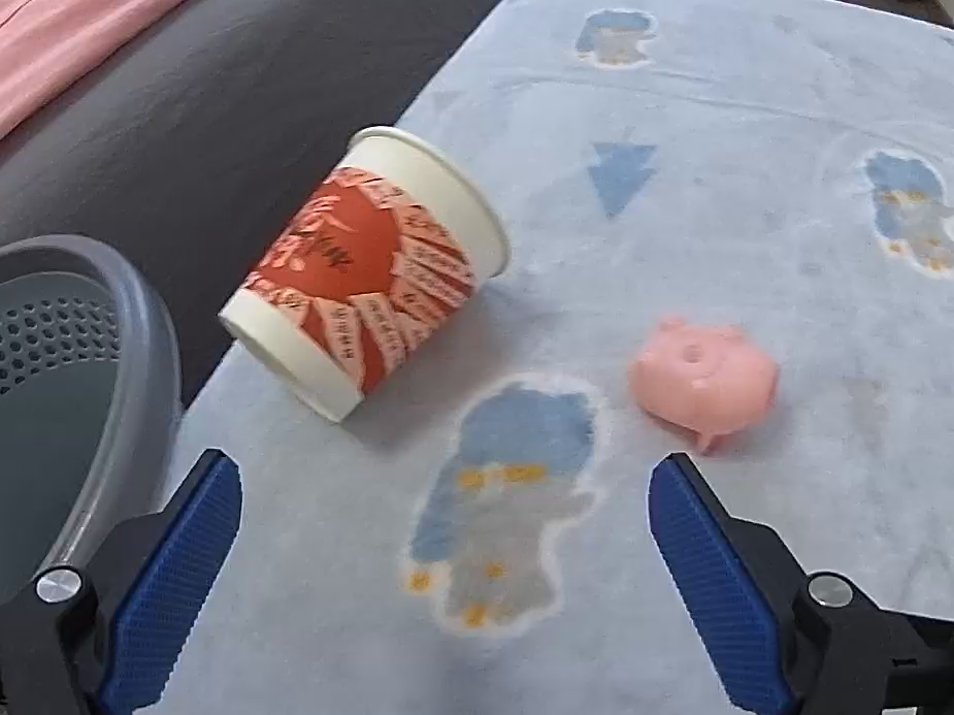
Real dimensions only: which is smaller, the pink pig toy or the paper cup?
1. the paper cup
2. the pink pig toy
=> 2.
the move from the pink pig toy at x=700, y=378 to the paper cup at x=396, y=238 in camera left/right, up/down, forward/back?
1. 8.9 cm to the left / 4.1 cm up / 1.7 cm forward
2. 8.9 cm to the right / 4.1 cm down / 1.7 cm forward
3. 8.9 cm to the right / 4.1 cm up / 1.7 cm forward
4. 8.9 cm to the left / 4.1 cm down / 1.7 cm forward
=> 1.
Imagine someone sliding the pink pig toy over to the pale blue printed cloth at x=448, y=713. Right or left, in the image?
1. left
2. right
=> 1.
